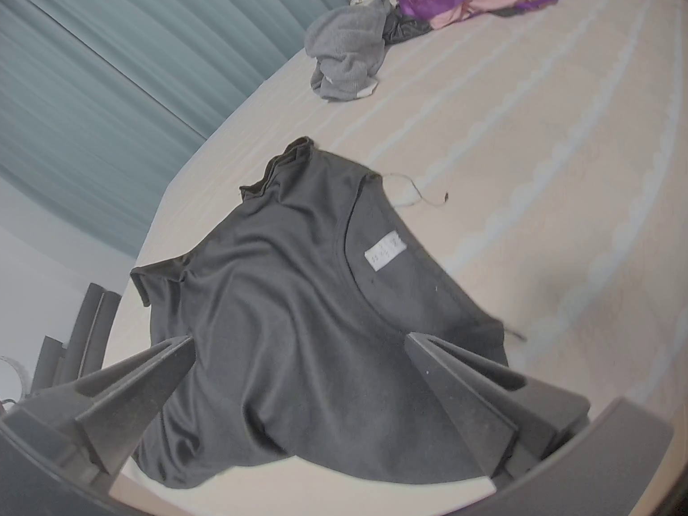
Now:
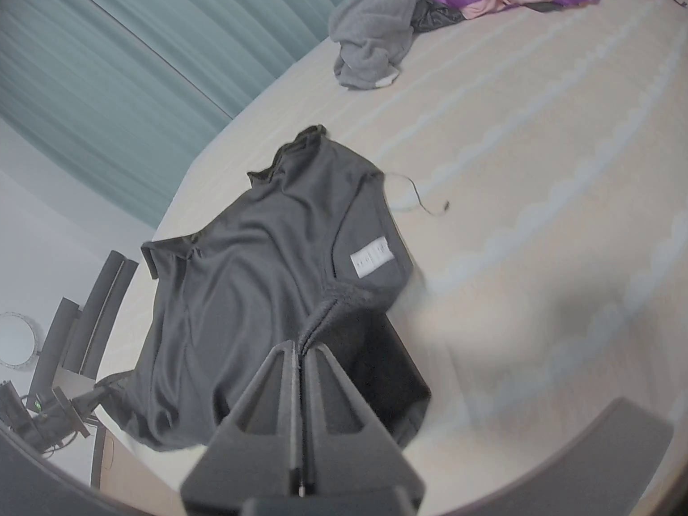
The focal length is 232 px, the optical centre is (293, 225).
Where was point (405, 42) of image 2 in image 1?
[378, 54]
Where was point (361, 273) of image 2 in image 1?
[377, 267]
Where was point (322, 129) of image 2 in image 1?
[309, 140]
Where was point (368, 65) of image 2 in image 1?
[349, 78]
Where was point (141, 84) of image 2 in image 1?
[112, 109]
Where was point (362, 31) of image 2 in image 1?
[340, 46]
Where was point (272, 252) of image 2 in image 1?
[278, 261]
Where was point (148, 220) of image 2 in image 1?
[126, 249]
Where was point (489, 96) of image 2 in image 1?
[466, 98]
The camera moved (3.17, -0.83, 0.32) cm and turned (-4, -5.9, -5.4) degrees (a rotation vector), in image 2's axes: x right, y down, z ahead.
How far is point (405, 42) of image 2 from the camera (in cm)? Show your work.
Same point in image 1: (378, 54)
Lens distortion: too large to triangulate
Depth ~ 32.1 cm
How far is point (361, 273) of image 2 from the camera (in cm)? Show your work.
Same point in image 1: (377, 267)
Lens distortion: small
Corrected for the turn = (377, 267) rotated by (4, 5.9, 5.4) degrees = (400, 261)
Disparity in x = 400 - 361 = 39 px
Pixels from centre = 400 - 293 = 107 px
Depth = (focal length * move right - pixels from centre * move ahead) / disparity = (232 * 3.17 - 107 * 0.32) / 39 = (735.44 - 34.24) / 39 = 701.2 / 39 = 18.0 cm
